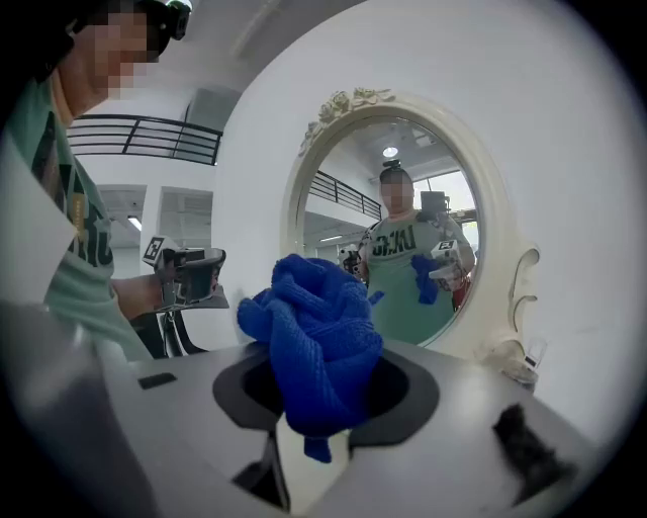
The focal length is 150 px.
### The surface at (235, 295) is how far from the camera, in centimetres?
97.6

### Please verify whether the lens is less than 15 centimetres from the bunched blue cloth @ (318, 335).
yes

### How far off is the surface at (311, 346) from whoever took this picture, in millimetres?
67

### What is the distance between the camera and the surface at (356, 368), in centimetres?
6.7

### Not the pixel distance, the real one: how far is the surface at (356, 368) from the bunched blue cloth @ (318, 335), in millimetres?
26

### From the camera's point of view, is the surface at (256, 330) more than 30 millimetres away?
yes

